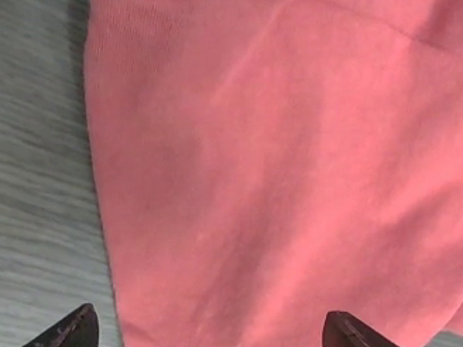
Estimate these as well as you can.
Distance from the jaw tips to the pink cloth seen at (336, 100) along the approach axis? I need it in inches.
3.2 in.

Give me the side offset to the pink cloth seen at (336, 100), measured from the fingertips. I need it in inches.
1.6 in to the right.

